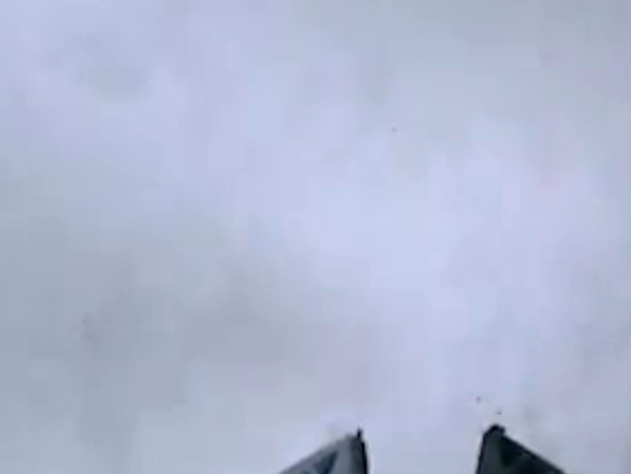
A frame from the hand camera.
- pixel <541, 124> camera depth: 6 inches.
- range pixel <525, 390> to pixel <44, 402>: 3 inches.
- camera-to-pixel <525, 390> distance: 6 inches.
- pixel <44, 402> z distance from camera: 7 inches.
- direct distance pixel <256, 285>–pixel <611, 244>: 2 inches.
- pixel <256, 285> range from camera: 6 inches.
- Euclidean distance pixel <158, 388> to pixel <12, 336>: 1 inch.
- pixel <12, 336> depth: 7 inches.
